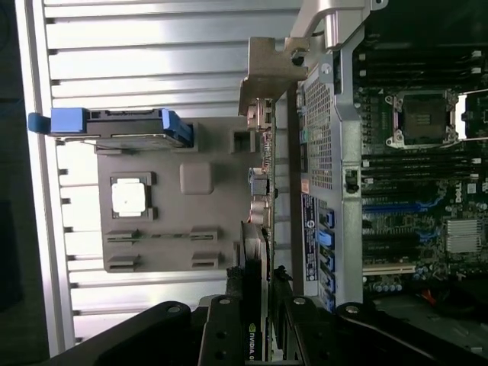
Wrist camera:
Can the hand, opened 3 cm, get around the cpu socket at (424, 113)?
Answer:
nope
